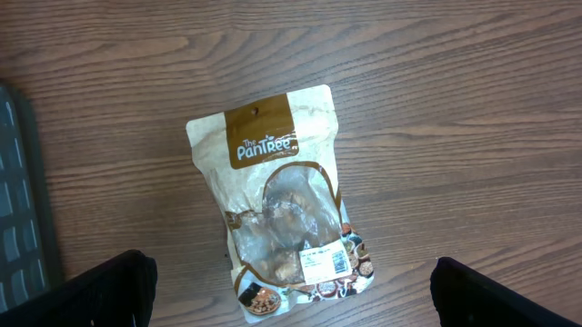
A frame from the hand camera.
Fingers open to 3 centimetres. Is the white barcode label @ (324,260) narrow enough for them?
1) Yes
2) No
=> 2) No
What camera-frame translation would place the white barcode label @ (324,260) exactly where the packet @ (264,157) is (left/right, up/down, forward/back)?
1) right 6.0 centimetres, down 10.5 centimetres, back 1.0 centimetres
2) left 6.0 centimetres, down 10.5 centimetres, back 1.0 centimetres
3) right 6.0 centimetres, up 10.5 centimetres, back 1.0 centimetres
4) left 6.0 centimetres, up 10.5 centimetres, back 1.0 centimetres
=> 4) left 6.0 centimetres, up 10.5 centimetres, back 1.0 centimetres
